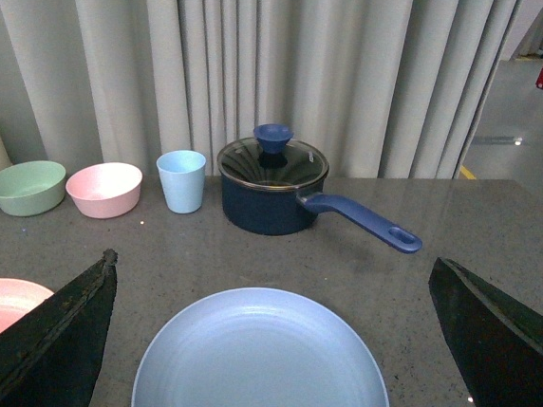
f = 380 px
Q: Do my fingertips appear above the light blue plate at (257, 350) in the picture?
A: Yes
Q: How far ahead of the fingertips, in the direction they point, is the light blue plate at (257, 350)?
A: About 16.9 cm
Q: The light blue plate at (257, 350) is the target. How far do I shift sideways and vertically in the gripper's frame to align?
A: 1.0 cm to the right and 26.7 cm down
